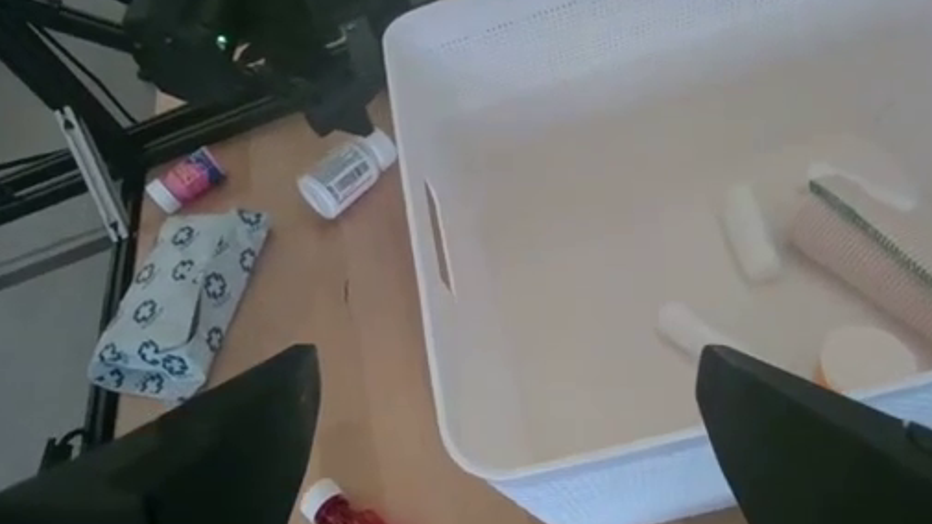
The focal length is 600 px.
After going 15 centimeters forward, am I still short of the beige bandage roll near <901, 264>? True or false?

true

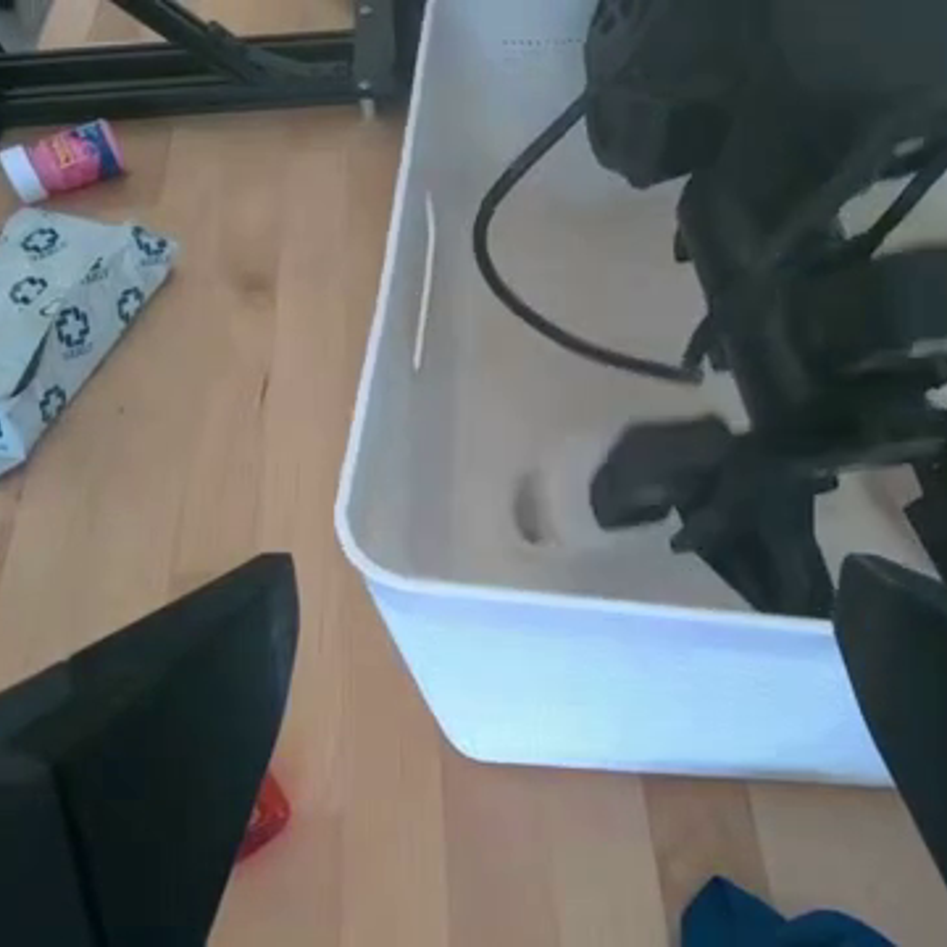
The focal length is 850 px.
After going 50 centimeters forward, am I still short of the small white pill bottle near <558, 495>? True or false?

false

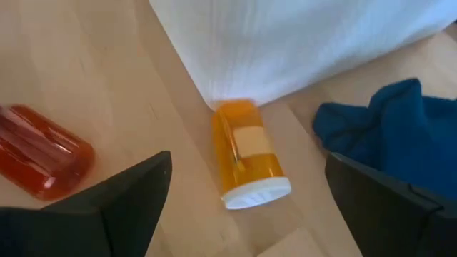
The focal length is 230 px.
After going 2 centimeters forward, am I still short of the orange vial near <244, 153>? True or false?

true

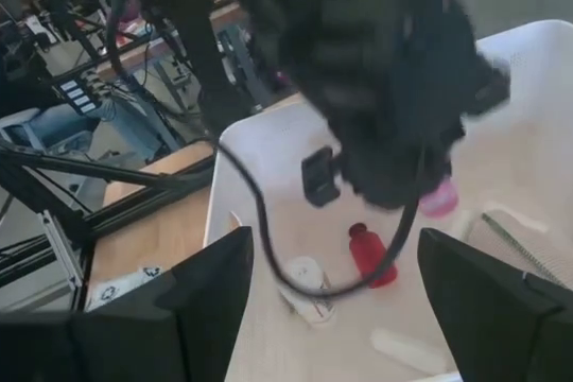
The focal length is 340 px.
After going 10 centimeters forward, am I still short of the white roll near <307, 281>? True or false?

true

